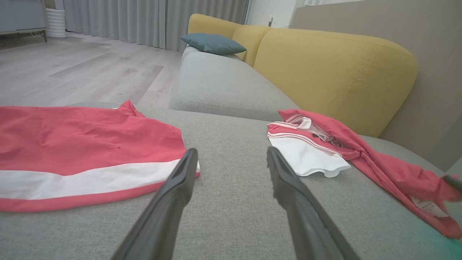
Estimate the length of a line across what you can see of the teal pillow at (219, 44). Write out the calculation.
Physical size ~ 64.7 cm
Edge pixels: (181, 37), (246, 50)
Size in pixels = sqrt((246 - 181)**2 + (50 - 37)**2) = 66 px
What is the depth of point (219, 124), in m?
0.41
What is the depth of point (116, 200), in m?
0.20
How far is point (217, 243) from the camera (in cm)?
18.5
